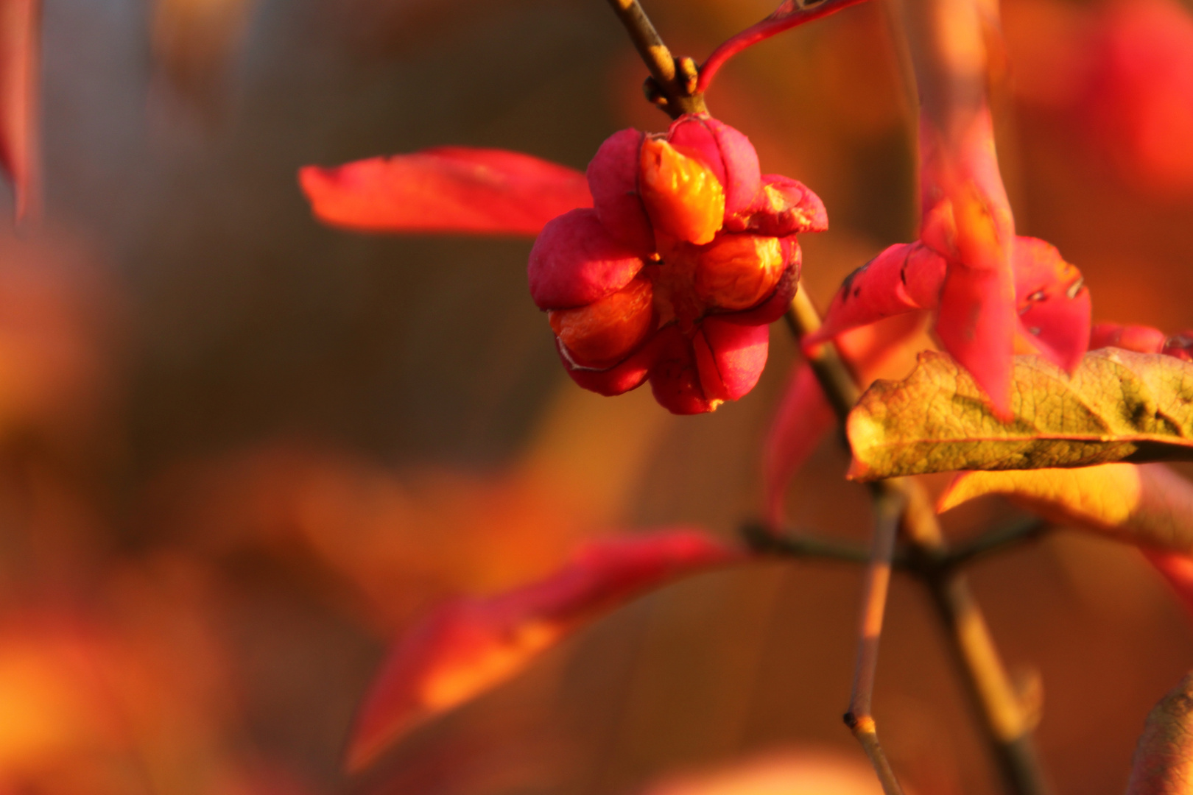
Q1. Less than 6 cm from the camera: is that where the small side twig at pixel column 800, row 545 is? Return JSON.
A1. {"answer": false}

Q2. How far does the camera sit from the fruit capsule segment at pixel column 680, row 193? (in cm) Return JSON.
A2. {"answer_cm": 5.4}

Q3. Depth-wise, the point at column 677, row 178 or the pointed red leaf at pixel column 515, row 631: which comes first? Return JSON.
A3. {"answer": "point at column 677, row 178"}

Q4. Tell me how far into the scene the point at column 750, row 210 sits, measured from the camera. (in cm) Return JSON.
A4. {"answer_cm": 5.6}

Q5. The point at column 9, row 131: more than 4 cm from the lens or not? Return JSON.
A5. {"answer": true}

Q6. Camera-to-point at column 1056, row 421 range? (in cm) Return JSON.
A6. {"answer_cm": 5.4}

